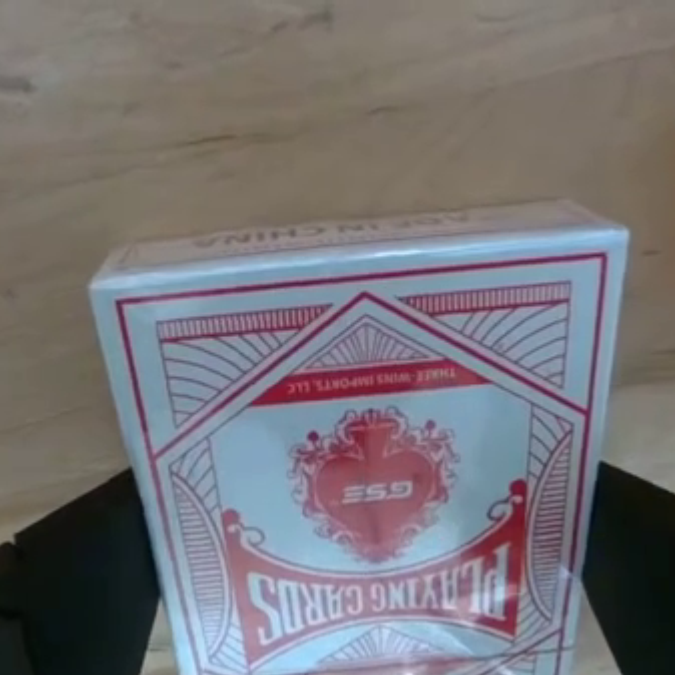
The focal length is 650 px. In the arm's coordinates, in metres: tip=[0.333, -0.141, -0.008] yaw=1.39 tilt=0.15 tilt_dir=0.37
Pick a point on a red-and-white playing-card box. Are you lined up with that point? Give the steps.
Red-and-white playing-card box: at (359, 481)
Where the gripper would land: (365, 480)
Error right in the image ≈ -0.004 m
Error up in the image ≈ 0.013 m
Image right, in the arm's axes = (cos(yaw), sin(yaw)) = (cos(1.39), sin(1.39)) = (0.180, 0.984)
Image up, in the arm's axes = (-sin(yaw), cos(yaw)) = (-0.984, 0.180)
Move = error right * image right + error up * image up = -0.004 * (0.180, 0.984) + 0.013 * (-0.984, 0.180) = (-0.014, -0.002) m
Goal = tip + move = (0.333, -0.141) + (-0.014, -0.002) = (0.319, -0.143) m
Length of the move = sqrt((-0.014)^2 + (-0.002)^2) = 0.014 m
Lined up (within 0.02 m)? 0.014 < 0.02, so yes
